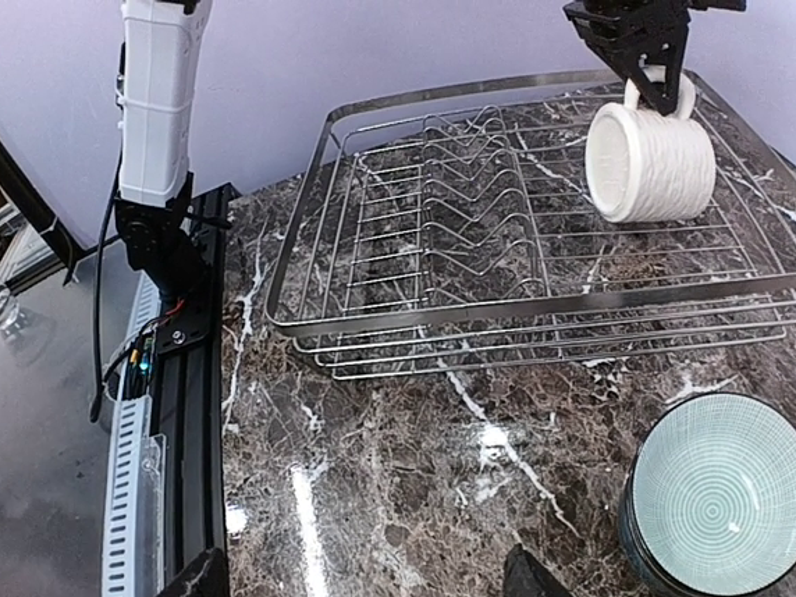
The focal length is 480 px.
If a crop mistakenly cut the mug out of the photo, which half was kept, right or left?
left
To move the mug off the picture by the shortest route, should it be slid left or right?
right
